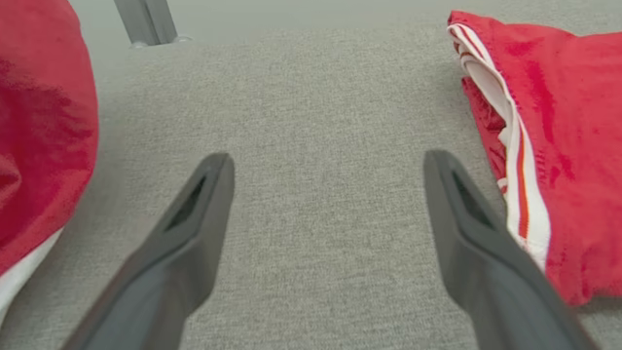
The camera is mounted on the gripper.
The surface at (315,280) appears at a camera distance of 212 mm.
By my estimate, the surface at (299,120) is 294 mm from the camera.
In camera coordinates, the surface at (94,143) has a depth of 224 mm.
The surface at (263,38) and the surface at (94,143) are 218 mm apart.
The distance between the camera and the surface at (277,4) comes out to 712 mm.
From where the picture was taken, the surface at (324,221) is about 234 mm away.
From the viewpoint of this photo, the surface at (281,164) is 266 mm away.
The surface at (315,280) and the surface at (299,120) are 114 mm apart.
